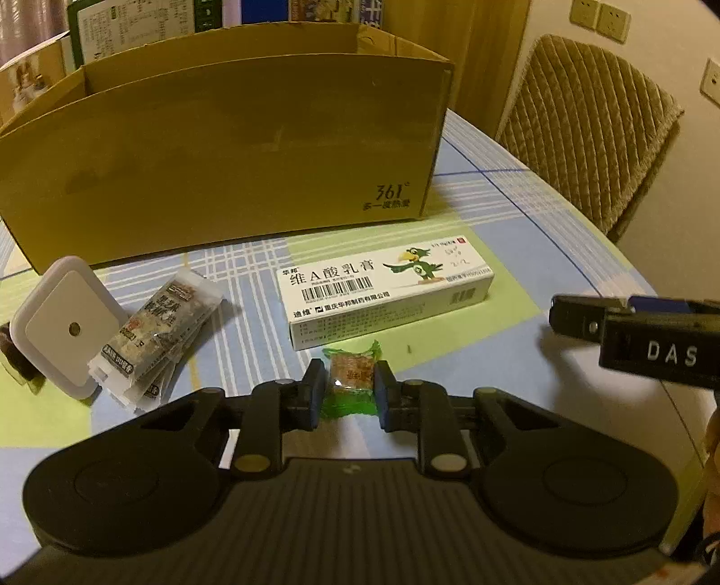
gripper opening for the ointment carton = 0.046m
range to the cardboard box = 0.181m
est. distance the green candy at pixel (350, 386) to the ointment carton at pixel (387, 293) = 0.058m
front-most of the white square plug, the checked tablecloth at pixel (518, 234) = the white square plug
